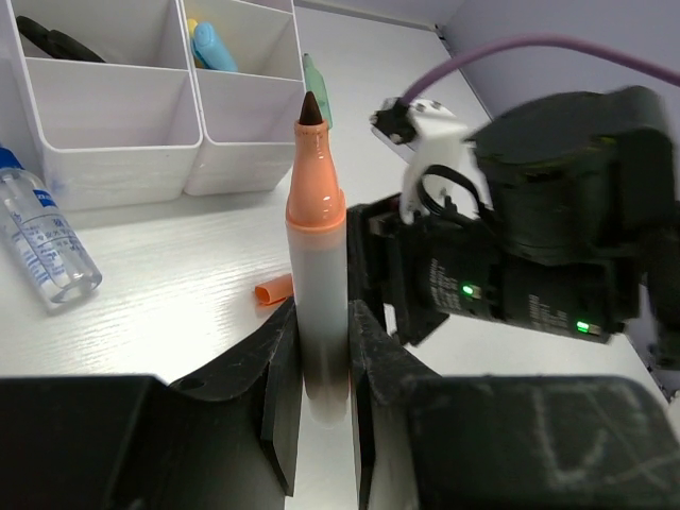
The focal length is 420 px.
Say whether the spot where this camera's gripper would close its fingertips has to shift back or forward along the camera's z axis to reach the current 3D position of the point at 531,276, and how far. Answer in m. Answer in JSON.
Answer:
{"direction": "forward", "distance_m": 0.056}

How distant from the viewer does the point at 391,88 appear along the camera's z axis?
1.890 feet

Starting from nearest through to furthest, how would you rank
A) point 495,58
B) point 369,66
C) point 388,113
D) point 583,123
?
point 583,123 < point 388,113 < point 369,66 < point 495,58

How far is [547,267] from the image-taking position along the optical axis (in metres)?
0.200

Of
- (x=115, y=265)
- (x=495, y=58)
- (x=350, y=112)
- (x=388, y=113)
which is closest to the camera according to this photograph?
(x=388, y=113)

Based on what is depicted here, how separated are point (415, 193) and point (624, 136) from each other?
109mm

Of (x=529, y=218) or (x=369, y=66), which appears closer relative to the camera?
(x=529, y=218)

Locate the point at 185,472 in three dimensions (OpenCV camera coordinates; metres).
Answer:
(-0.014, 0.019, 0.037)

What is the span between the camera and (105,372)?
0.855ft

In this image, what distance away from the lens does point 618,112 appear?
6.01 inches

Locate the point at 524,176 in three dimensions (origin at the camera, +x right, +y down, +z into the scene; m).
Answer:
(0.070, -0.033, 0.161)

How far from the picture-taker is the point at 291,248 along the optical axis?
0.322 ft

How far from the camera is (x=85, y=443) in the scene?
3.2cm

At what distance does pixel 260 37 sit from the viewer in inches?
13.41

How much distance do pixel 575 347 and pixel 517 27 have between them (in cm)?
52.8

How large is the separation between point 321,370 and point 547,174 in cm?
11.2

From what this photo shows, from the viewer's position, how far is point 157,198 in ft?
1.056

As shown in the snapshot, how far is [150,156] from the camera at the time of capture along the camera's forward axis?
10.70 inches

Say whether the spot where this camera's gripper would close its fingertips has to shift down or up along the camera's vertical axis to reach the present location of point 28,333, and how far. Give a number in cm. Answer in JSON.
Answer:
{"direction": "down", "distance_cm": 2.7}

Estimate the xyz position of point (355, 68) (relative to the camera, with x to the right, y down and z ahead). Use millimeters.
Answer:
(16, -257, 552)

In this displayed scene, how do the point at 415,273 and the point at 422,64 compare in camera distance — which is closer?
the point at 415,273

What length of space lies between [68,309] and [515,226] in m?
0.270

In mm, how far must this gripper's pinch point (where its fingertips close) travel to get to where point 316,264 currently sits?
54

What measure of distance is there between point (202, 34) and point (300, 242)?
25.1cm

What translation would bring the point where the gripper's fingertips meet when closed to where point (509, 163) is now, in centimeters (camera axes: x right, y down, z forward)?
(7.0, -5.4, 1.1)

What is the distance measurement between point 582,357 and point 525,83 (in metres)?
0.457

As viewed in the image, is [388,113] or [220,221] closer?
[388,113]
